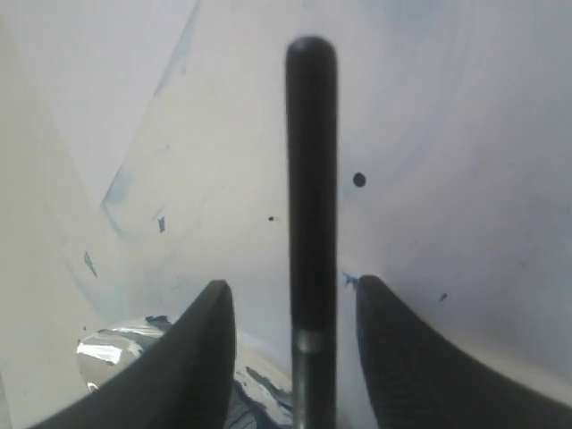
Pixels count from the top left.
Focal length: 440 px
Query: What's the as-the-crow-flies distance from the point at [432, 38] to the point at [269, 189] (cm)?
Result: 7.3
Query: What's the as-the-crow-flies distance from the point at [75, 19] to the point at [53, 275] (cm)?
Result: 23.9
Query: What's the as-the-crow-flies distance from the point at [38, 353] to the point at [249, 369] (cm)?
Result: 43.5
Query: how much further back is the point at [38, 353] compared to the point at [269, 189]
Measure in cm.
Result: 35.2
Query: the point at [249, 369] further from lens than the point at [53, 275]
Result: no
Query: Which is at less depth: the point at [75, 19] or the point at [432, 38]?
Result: point at [432, 38]
